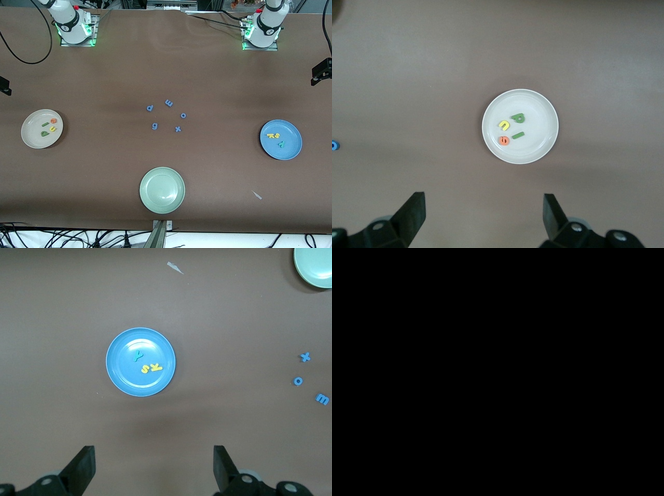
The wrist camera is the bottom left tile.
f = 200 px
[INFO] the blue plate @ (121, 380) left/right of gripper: left
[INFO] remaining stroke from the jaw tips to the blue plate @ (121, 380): 43 cm
